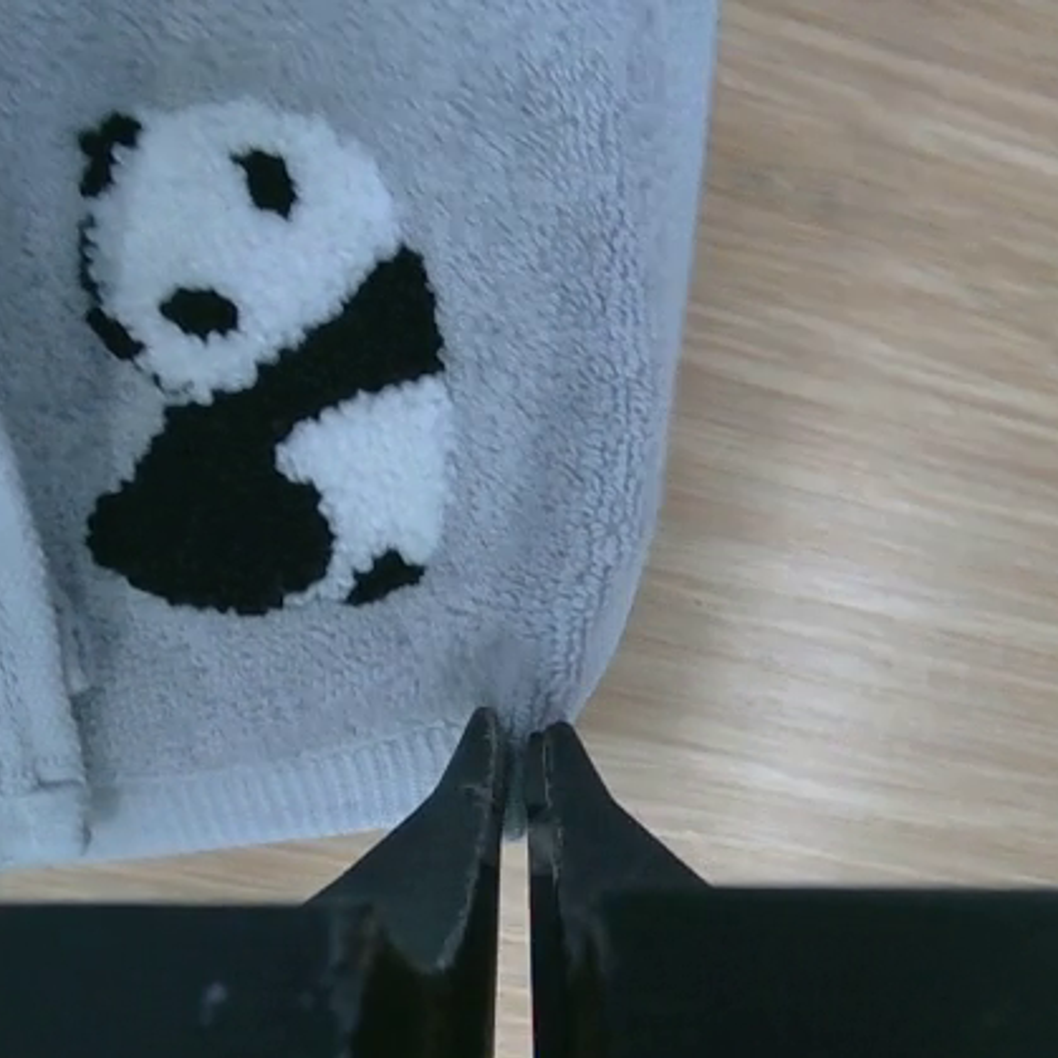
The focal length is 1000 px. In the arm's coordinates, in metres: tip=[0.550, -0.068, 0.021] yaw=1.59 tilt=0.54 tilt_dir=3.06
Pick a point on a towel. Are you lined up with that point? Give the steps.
Towel: at (311, 279)
Going straight down, the gripper lands at: (525, 730)
Error right in the image ~ -0.026 m
Error up in the image ~ 0.065 m
Image right, in the arm's axes = (cos(yaw), sin(yaw)) = (cos(1.59), sin(1.59)) = (-0.019, 1.000)
Image up, in the arm's axes = (-sin(yaw), cos(yaw)) = (-1.000, -0.019)
Move = error right * image right + error up * image up = -0.026 * (-0.019, 1.000) + 0.065 * (-1.000, -0.019) = (-0.065, -0.027) m
New position = tip + move = (0.550, -0.068) + (-0.065, -0.027) = (0.485, -0.095) m
Distance to move = sqrt((-0.065)**2 + (-0.027)**2) = 0.070 m
Lined up (within 0.02 m)? 0.070 >= 0.02, so no
